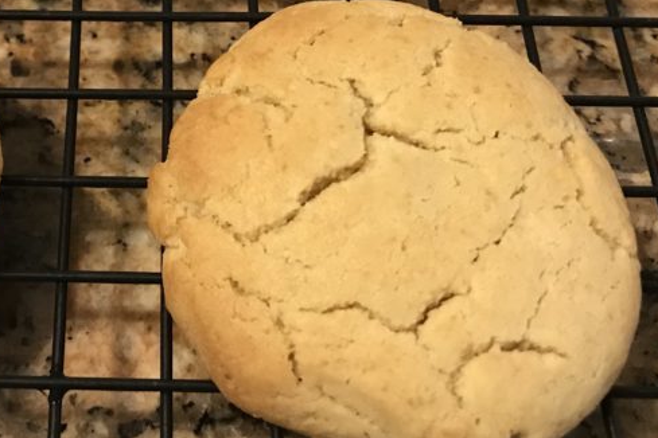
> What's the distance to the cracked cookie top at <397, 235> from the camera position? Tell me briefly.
The range from the camera to the cracked cookie top at <397, 235> is 21 centimeters.
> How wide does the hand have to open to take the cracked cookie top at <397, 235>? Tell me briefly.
Measured across, the cracked cookie top at <397, 235> comes to 7 centimeters.
